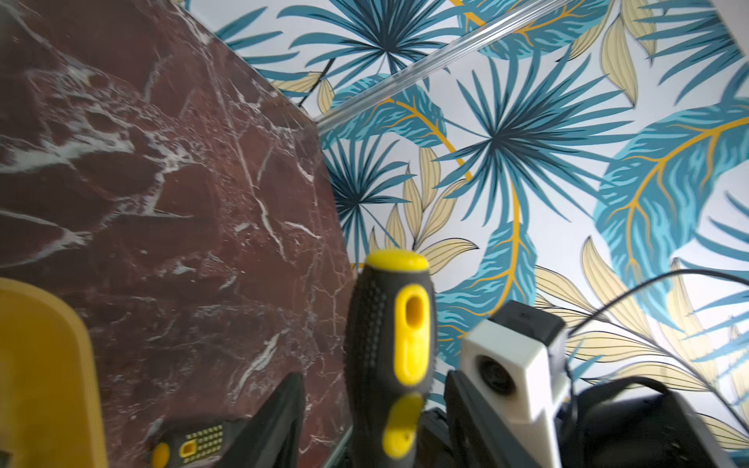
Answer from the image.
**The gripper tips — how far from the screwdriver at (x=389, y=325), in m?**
0.044 m

